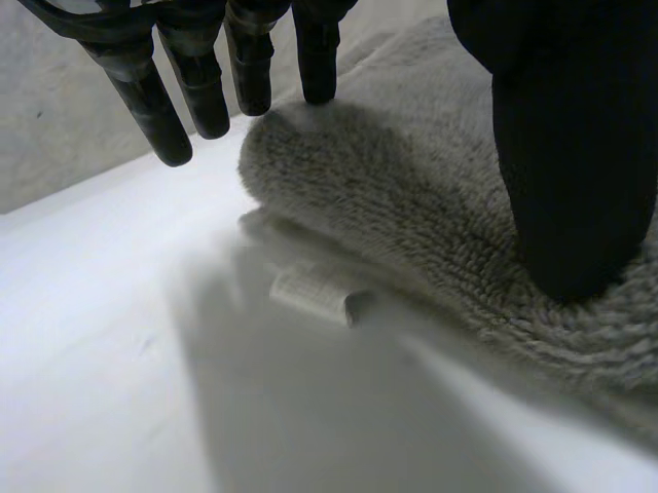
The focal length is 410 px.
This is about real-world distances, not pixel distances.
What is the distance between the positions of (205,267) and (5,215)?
1.252ft

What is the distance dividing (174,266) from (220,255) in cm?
3.7

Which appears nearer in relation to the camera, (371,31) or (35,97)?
(35,97)

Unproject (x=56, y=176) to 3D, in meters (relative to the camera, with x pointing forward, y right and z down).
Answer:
(0.570, -0.390, -0.105)

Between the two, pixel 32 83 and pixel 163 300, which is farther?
pixel 32 83

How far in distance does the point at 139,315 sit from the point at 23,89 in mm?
442

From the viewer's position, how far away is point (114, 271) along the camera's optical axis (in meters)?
0.32

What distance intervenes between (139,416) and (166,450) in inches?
1.15

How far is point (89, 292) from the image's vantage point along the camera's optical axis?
0.31 m

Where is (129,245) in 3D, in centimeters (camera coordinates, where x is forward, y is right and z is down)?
(34.7, -17.4, -0.3)

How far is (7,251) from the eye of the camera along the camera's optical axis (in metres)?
0.38

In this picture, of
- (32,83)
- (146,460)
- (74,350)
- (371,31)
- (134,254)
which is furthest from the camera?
(371,31)

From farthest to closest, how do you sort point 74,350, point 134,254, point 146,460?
point 134,254
point 74,350
point 146,460

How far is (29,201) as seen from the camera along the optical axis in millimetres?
565

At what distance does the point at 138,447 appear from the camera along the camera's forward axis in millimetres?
208

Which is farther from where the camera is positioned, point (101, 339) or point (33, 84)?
point (33, 84)

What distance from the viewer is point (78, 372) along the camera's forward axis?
25.0 centimetres

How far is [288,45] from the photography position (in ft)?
2.15

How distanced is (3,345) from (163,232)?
0.453ft

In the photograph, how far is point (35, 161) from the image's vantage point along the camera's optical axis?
553 mm

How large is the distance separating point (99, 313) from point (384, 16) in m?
0.68

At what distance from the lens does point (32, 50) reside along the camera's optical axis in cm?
51.3

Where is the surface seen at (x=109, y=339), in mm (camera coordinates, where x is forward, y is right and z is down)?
(267, -147, 60)
